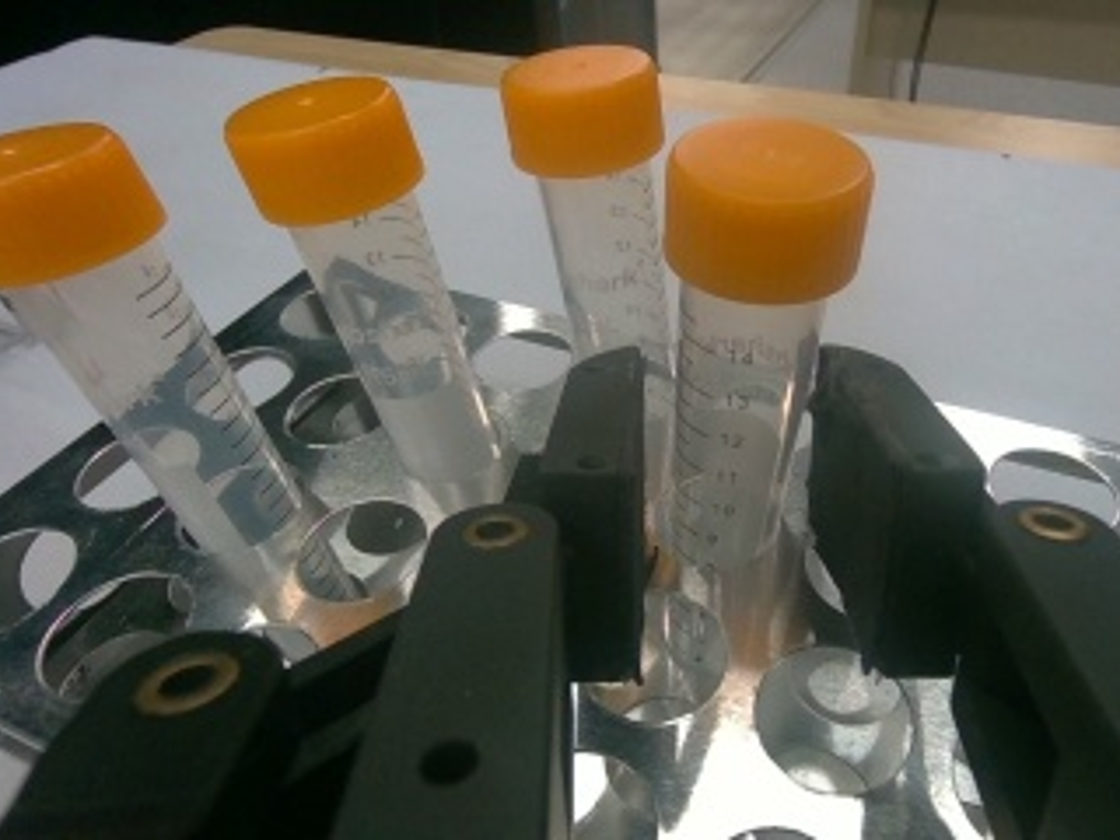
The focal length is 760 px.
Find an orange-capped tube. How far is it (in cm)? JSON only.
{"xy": [764, 176], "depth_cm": 6.4}
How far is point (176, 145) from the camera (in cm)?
39.4
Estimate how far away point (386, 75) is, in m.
0.511
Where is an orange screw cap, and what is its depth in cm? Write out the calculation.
Location: (323, 145)
Endpoints: (246, 181), (402, 119)
Span in the image = sqrt((402 - 246)^2 + (181 - 119)^2) = 168 px
Actual span ≈ 1.9 cm
Distance = focal length * actual span / span in the image = 760 * 1.9 / 168 = 8.6 cm
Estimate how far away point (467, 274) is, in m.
0.298
